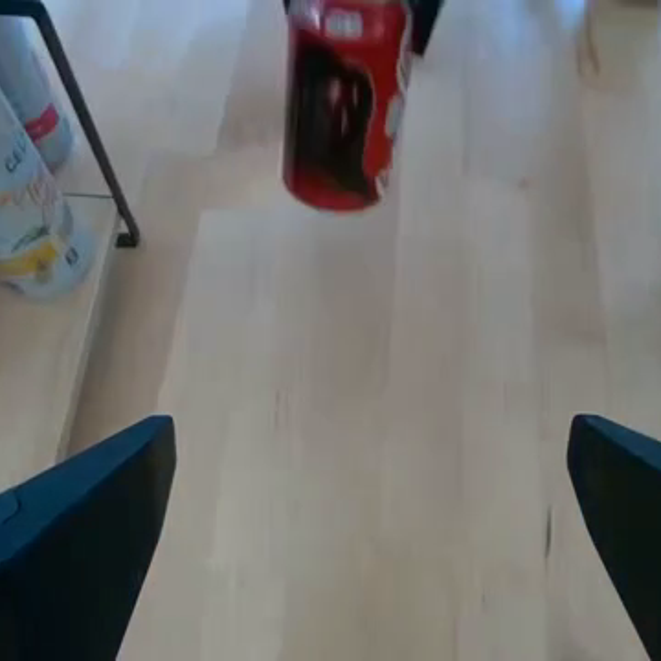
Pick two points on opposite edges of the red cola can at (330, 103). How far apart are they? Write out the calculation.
Real span: about 5.9 cm
Opposite edges: (289, 102), (403, 106)
Span in pixels = sqrt((403 - 289)^2 + (106 - 102)^2) = 114 px
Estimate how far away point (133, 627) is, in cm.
31.8
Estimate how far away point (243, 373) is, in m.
0.376
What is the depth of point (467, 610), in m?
0.323
